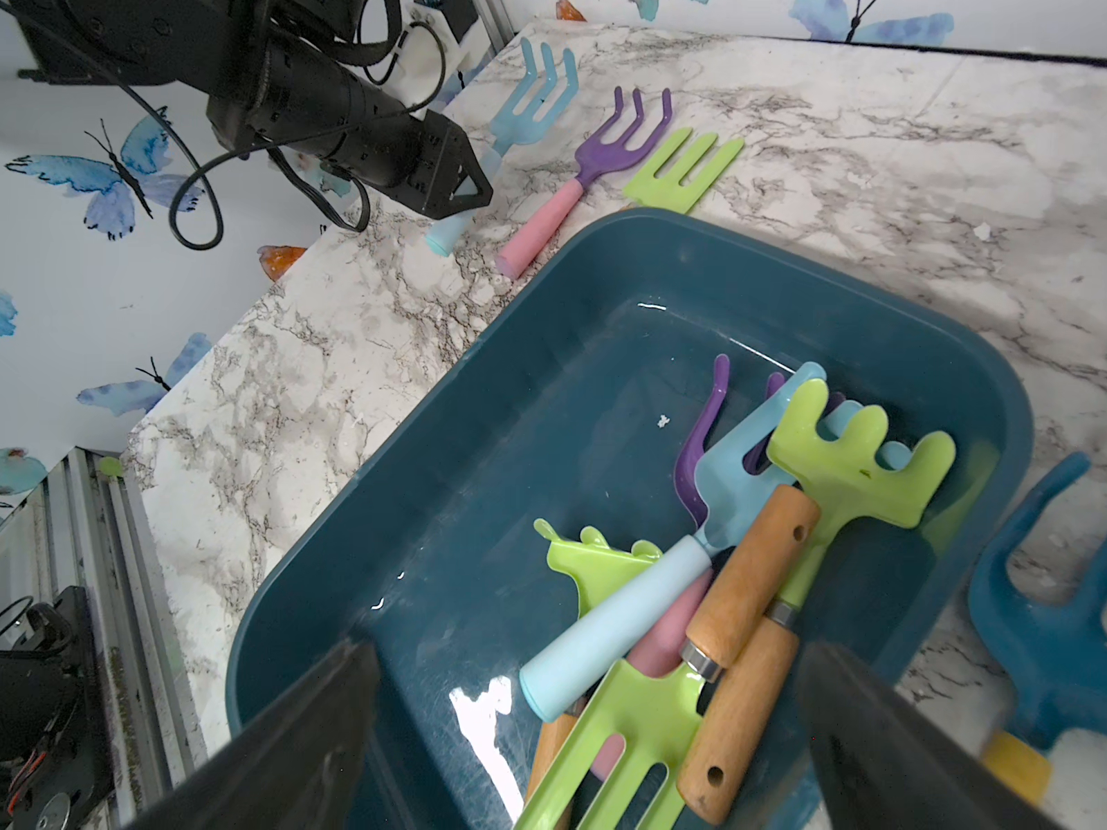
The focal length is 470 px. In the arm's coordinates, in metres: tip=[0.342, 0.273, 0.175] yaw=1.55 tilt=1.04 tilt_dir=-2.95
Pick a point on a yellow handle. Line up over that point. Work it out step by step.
Yellow handle: at (1011, 759)
Going straight down, the gripper lands at: (673, 696)
Offset right in the picture ≈ 0.119 m
Offset up in the picture ≈ -0.019 m
Picture right, in the arm's axes = (cos(yaw), sin(yaw)) = (cos(1.55), sin(1.55)) = (0.021, 1.000)
Picture up, in the arm's axes = (-sin(yaw), cos(yaw)) = (-1.000, 0.021)
Move = offset right · picture right + offset up · picture up = 0.119 · (0.021, 1.000) + (-0.019) · (-1.000, 0.021) = (0.021, 0.119) m
Goal = tip + move = (0.342, 0.273) + (0.021, 0.119) = (0.363, 0.392) m
Length of the move = √(0.021² + 0.119²) = 0.121 m
Already lined up (within 0.02 m)? 0.121 ≥ 0.02, so no
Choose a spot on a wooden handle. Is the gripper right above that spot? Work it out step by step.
Wooden handle: at (744, 701)
Going straight down, the gripper lands at: (673, 696)
Offset right in the picture ≈ 0.028 m
Offset up in the picture ≈ -0.002 m
Picture right, in the arm's axes = (cos(yaw), sin(yaw)) = (cos(1.55), sin(1.55)) = (0.021, 1.000)
Picture up, in the arm's axes = (-sin(yaw), cos(yaw)) = (-1.000, 0.021)
Move = offset right · picture right + offset up · picture up = 0.028 · (0.021, 1.000) + (-0.002) · (-1.000, 0.021) = (0.003, 0.028) m
Goal = tip + move = (0.342, 0.273) + (0.003, 0.028) = (0.345, 0.301) m
Length of the move = √(0.003² + 0.028²) = 0.028 m
Lined up (within 0.02 m)? 0.028 ≥ 0.02, so no
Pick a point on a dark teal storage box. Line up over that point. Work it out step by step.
Dark teal storage box: at (416, 568)
Going straight down, the gripper lands at: (673, 696)
Offset right in the picture ≈ -0.167 m
Offset up in the picture ≈ 0.068 m
Picture right, in the arm's axes = (cos(yaw), sin(yaw)) = (cos(1.55), sin(1.55)) = (0.021, 1.000)
Picture up, in the arm's axes = (-sin(yaw), cos(yaw)) = (-1.000, 0.021)
Move = offset right · picture right + offset up · picture up = -0.167 · (0.021, 1.000) + 0.068 · (-1.000, 0.021) = (-0.072, -0.166) m
Goal = tip + move = (0.342, 0.273) + (-0.072, -0.166) = (0.270, 0.107) m
Length of the move = √((-0.072)² + (-0.166)²) = 0.181 m
Already lined up (within 0.02 m)? 0.181 ≥ 0.02, so no
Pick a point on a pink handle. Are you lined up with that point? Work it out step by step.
Pink handle: at (531, 237)
Going straight down, the gripper lands at: (673, 696)
Offset right in the picture ≈ -0.092 m
Offset up in the picture ≈ 0.318 m
Picture right, in the arm's axes = (cos(yaw), sin(yaw)) = (cos(1.55), sin(1.55)) = (0.021, 1.000)
Picture up, in the arm's axes = (-sin(yaw), cos(yaw)) = (-1.000, 0.021)
Move = offset right · picture right + offset up · picture up = -0.092 · (0.021, 1.000) + 0.318 · (-1.000, 0.021) = (-0.320, -0.085) m
Goal = tip + move = (0.342, 0.273) + (-0.320, -0.085) = (0.022, 0.188) m
Length of the move = √((-0.320)² + (-0.085)²) = 0.331 m
Lined up (within 0.02 m)? 0.331 ≥ 0.02, so no
